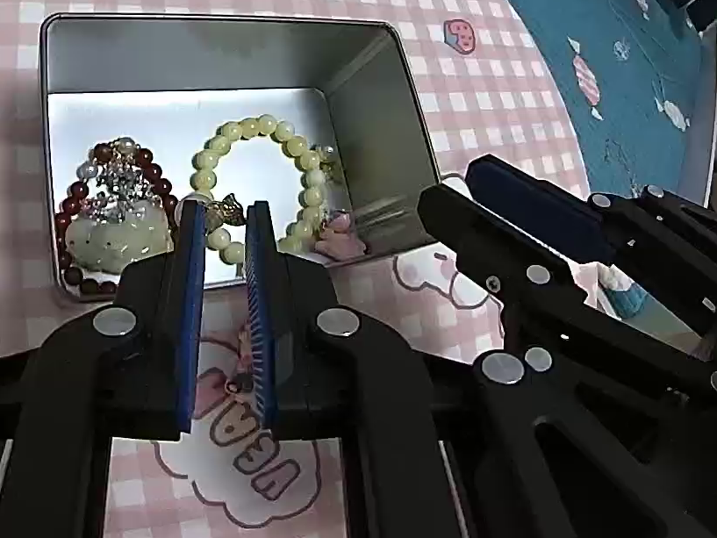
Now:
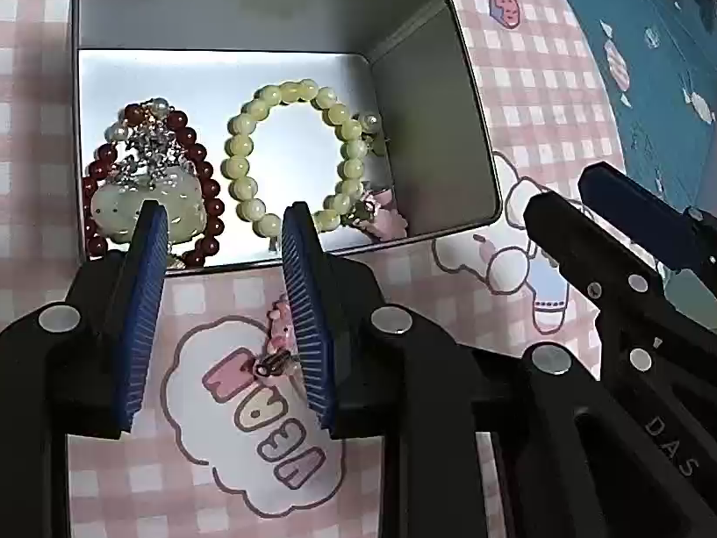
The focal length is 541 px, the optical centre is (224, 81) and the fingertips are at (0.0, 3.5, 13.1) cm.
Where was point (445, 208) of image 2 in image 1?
[400, 229]
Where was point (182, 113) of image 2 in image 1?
[147, 151]
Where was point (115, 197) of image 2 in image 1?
[87, 229]
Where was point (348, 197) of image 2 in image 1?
[309, 224]
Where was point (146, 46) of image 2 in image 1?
[112, 89]
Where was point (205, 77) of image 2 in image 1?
[168, 116]
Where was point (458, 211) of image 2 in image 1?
[413, 231]
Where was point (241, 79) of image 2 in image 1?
[204, 117]
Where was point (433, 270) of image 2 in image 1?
[396, 288]
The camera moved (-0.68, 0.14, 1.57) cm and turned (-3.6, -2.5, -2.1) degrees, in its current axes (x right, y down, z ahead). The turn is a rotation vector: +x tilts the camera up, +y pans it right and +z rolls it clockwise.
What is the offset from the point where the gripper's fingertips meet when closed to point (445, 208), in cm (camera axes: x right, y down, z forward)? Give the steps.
Same point in image 1: (400, 229)
Lens distortion: too large to triangulate
Depth by eye ≈ 20.0 cm
Right of the camera ≈ 8.9 cm
Down from the camera ≈ 5.1 cm
Offset = (right, down, depth) - fingertips = (8.9, 5.1, 20.0) - (0.0, 3.5, 13.1) = (8.9, 1.6, 6.9) cm
Between the fingers? no
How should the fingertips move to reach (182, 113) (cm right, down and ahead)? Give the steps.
Same point in image 1: (147, 151)
Lens distortion: too large to triangulate
Depth by eye ≈ 21.4 cm
Right of the camera = (x - centre x) × depth / focal length = (182 - 224) × 21.4 / 541 = -1.7 cm
Down from the camera = (y - centre y) × depth / focal length = (113 - 81) × 21.4 / 541 = 1.3 cm
Offset = (right, down, depth) - fingertips = (-1.7, 1.3, 21.4) - (0.0, 3.5, 13.1) = (-1.7, -2.2, 8.3) cm
Between the fingers? no
